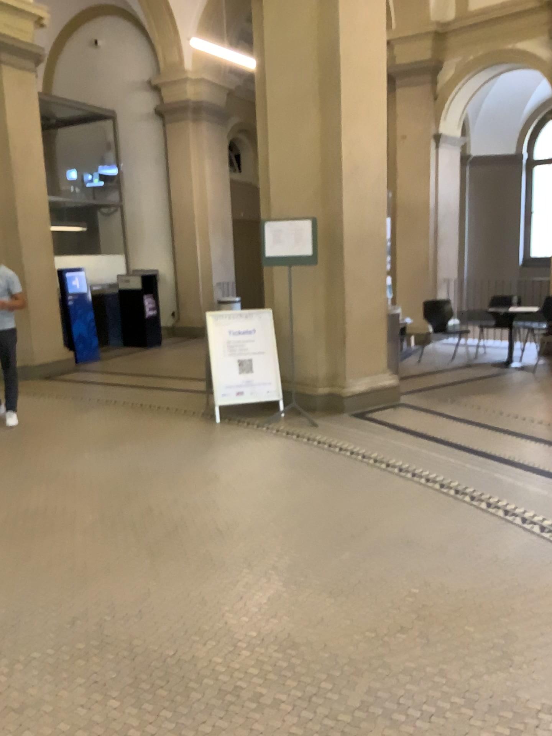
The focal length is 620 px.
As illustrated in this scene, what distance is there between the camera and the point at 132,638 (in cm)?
250

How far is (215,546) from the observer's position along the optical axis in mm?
3260

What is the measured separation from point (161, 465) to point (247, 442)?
764 millimetres

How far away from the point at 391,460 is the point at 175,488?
61.2 inches

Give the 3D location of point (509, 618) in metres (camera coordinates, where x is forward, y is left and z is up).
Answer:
(2.54, -0.95, -1.04)

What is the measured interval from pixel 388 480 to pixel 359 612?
1.58 meters

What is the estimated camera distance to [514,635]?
2.43 meters

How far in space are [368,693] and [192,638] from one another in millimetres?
737

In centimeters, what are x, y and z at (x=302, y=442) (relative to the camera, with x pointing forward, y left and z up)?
(493, -20, -61)

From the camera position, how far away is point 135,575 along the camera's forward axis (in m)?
2.99

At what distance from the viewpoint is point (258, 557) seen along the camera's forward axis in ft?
10.2

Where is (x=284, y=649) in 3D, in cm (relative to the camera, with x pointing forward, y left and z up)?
(238, -3, -110)

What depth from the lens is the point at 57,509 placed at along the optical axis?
382 centimetres

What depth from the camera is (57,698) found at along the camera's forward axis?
2.19m

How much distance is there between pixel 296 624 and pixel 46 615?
109 cm

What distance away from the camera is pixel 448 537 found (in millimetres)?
3254

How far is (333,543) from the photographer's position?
128 inches
